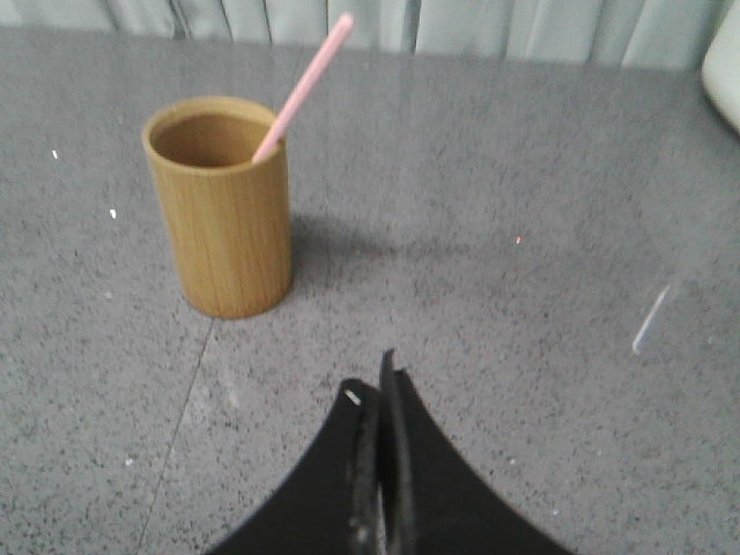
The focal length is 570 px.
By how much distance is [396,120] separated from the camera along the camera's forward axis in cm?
59.5

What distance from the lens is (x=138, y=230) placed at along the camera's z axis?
1.516ft

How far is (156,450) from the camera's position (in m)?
0.334

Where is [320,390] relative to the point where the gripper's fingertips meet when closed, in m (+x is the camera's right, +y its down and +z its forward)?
(-0.032, 0.049, 0.248)

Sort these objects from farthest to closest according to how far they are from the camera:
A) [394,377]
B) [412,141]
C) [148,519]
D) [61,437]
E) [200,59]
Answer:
[200,59], [412,141], [61,437], [148,519], [394,377]

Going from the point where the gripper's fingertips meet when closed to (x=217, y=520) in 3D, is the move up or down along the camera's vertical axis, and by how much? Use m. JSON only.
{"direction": "down", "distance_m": 0.106}

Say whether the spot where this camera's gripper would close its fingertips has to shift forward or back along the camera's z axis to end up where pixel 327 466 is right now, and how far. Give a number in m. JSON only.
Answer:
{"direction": "back", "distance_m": 0.036}

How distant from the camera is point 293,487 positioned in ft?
0.248

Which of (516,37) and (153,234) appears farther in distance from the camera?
(516,37)

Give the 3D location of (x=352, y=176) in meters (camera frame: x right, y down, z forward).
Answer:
(-0.013, -0.081, 0.524)

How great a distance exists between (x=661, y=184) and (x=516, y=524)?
544 millimetres

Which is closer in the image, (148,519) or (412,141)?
(148,519)

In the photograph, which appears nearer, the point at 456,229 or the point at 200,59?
the point at 456,229

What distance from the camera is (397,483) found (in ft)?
0.255

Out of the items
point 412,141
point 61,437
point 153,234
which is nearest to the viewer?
point 61,437

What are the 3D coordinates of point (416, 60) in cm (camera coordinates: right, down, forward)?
(6.1, -24.7, 69.4)

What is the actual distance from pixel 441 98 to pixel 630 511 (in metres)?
0.450

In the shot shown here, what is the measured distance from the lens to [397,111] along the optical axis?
60.8 centimetres

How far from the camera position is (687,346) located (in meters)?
0.402

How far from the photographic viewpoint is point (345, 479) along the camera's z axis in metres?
0.077

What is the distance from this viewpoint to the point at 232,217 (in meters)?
0.336

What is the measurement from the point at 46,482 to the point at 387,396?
11.71 inches

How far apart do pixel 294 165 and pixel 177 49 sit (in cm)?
27.6

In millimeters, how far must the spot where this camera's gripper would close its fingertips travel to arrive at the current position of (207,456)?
249

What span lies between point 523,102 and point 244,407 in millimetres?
458

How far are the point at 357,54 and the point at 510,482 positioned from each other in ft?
1.766

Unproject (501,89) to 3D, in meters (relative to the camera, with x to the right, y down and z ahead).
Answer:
(0.153, -0.198, 0.650)
